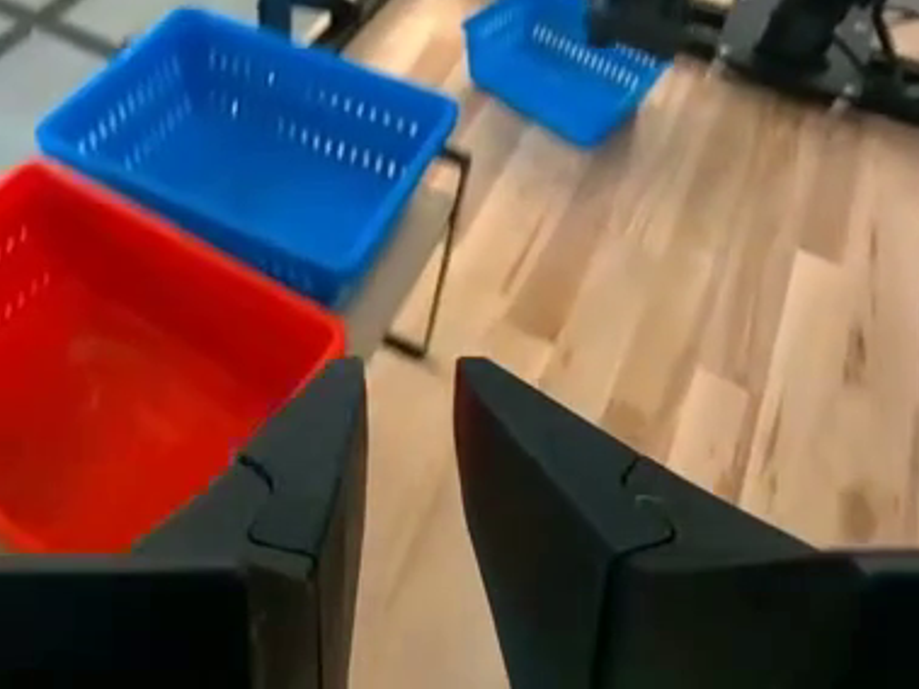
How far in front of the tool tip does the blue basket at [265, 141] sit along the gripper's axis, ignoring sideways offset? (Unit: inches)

approximately 12.3 in

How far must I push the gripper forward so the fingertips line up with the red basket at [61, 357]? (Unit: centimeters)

approximately 19.9 cm

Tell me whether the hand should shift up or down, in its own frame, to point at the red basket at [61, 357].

down

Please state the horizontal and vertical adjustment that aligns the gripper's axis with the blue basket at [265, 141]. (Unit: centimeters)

5.6 cm left, then 2.8 cm down

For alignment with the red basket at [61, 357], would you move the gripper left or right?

left

